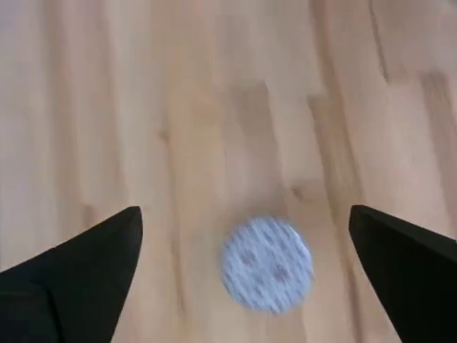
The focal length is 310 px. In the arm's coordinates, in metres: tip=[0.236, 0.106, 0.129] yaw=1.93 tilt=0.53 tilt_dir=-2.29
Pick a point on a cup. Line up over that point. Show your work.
Cup: pixel (266, 264)
Spot straight below the gripper: (288, 214)
Error right in the picture: about -0.012 m
Error up in the picture: about -0.033 m
Picture right, in the arm's axes = (cos(yaw), sin(yaw)) = (cos(1.93), sin(1.93)) = (-0.352, 0.936)
Picture up, in the arm's axes = (-sin(yaw), cos(yaw)) = (-0.936, -0.352)
Move = error right * picture right + error up * picture up = -0.012 * (-0.352, 0.936) + (-0.033) * (-0.936, -0.352) = (0.035, 0.000) m
New position = tip + move = (0.236, 0.106) + (0.035, 0.000) = (0.271, 0.106) m
Length of the move = sqrt(0.035^2 + 0.000^2) = 0.035 m
Lined up before the move (within 0.02 m)? 0.035 >= 0.02, so no
